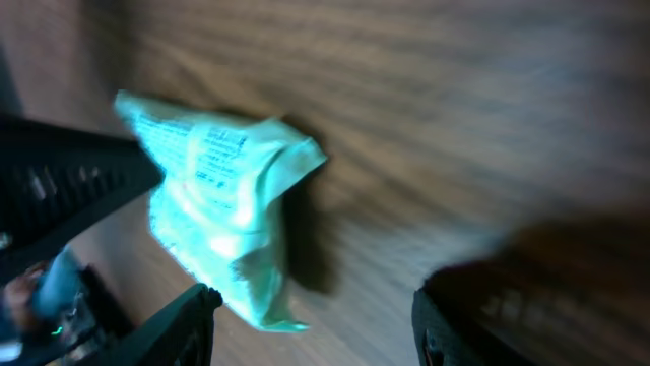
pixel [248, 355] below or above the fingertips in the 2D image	below
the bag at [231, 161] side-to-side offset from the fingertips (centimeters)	3 left
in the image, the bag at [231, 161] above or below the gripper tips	above
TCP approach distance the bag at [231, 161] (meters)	0.02
